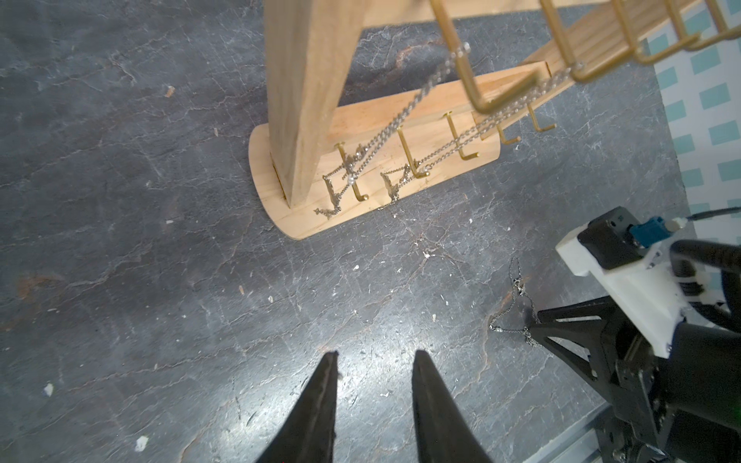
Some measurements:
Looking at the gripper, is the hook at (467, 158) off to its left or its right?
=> Right.
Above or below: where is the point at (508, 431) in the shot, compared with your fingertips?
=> Below.
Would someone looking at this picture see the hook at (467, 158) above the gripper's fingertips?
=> Yes.
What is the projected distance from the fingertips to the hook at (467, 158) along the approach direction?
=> 19.5 centimeters.
